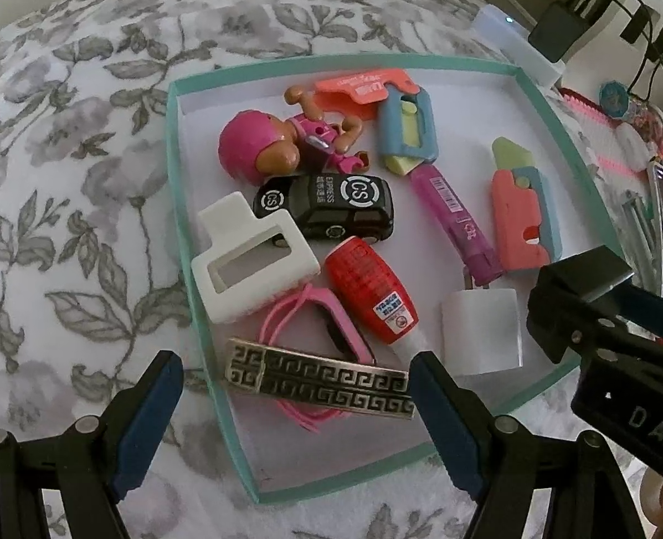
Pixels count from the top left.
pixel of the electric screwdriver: not in the image
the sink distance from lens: not visible
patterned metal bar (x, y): 323,379
